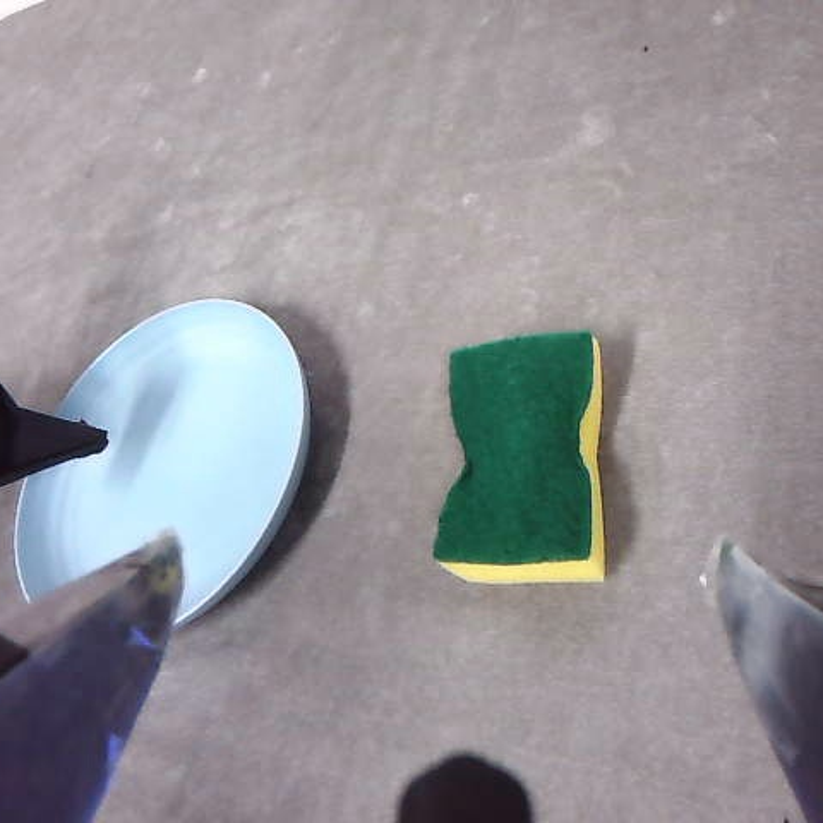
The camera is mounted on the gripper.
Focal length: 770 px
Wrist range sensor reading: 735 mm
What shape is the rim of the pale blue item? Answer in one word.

Round

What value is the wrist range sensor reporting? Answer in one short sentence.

The wrist range sensor reads 735 mm.

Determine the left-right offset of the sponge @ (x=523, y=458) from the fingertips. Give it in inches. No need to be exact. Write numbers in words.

right one inch

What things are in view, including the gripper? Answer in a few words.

Plate, sponge, gripper fingers, grey cloth surface

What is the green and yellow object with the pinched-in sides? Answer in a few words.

A scouring sponge

